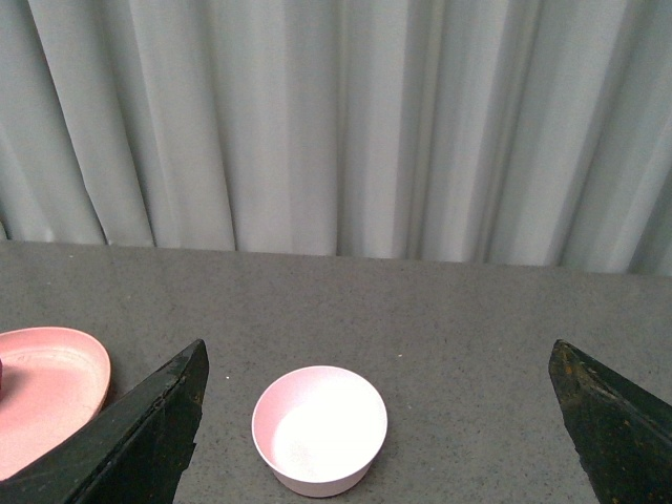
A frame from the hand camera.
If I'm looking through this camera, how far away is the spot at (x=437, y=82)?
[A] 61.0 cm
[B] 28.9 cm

[A] 61.0 cm

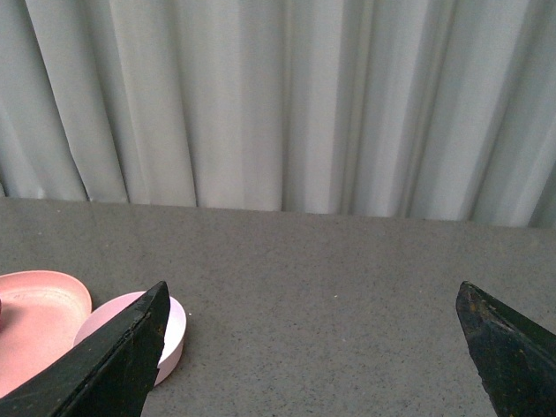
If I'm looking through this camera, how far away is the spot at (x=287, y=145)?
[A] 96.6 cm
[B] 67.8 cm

[B] 67.8 cm

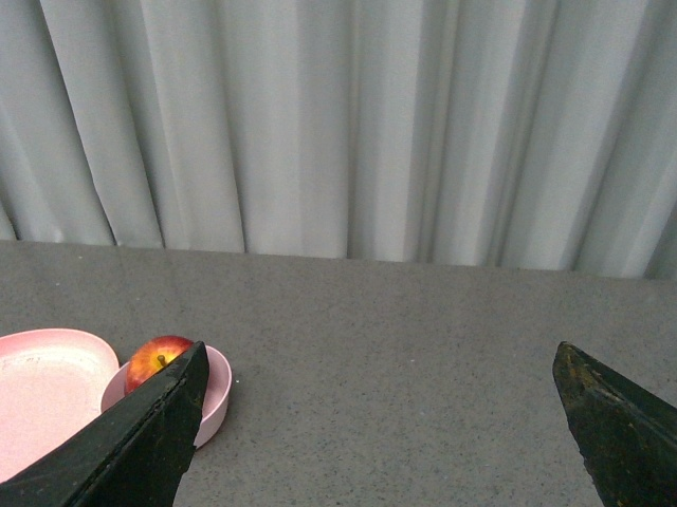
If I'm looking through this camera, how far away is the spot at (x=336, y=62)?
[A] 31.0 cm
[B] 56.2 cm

[B] 56.2 cm

